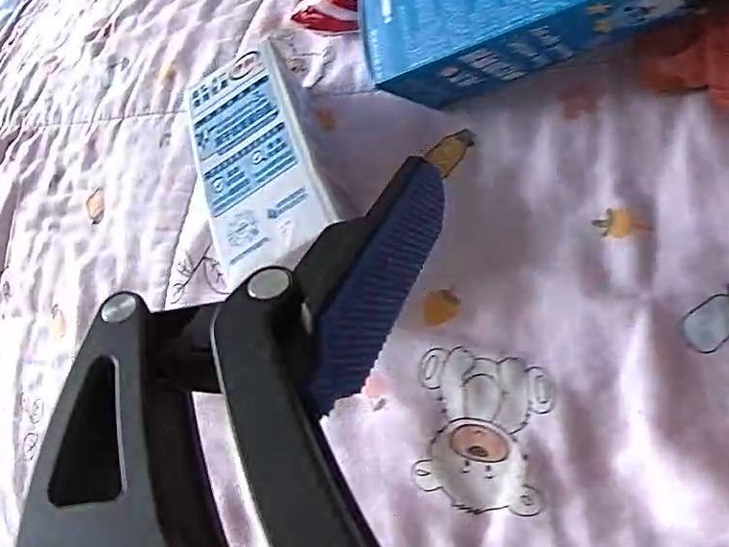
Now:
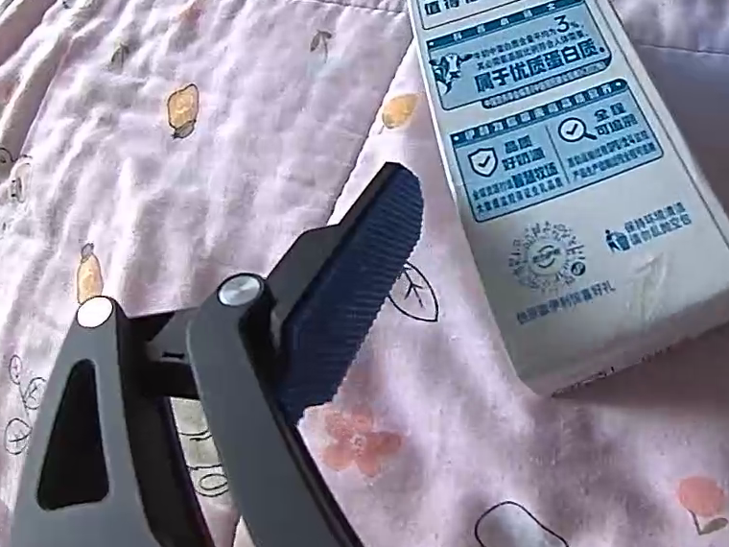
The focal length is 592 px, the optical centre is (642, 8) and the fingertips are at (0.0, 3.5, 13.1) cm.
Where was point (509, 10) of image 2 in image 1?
[232, 94]
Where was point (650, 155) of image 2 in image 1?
[291, 163]
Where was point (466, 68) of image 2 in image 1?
[211, 135]
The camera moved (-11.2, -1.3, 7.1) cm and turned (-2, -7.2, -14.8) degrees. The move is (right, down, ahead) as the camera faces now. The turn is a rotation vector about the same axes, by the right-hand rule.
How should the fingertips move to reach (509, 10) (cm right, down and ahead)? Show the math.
Same point in image 1: (232, 94)
Lens distortion: too large to triangulate
Depth by eye ≈ 14.9 cm
Right of the camera = (x - centre x) * depth / focal length = (509 - 642) * 14.9 / 592 = -3.3 cm
Down from the camera = (y - centre y) * depth / focal length = (10 - 8) * 14.9 / 592 = 0.1 cm
Offset = (right, down, depth) - fingertips = (-3.3, 0.1, 14.9) - (0.0, 3.5, 13.1) = (-3.3, -3.4, 1.8) cm
Between the fingers? no
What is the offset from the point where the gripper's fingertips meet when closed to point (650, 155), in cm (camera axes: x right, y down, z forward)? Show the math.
Same point in image 1: (291, 163)
Lens distortion: too large to triangulate
Depth by eye ≈ 12.2 cm
Right of the camera = (x - centre x) * depth / focal length = (650 - 642) * 12.2 / 592 = 0.2 cm
Down from the camera = (y - centre y) * depth / focal length = (155 - 8) * 12.2 / 592 = 3.0 cm
Offset = (right, down, depth) - fingertips = (0.2, 3.0, 12.2) - (0.0, 3.5, 13.1) = (0.2, -0.5, -0.9) cm
Between the fingers? yes
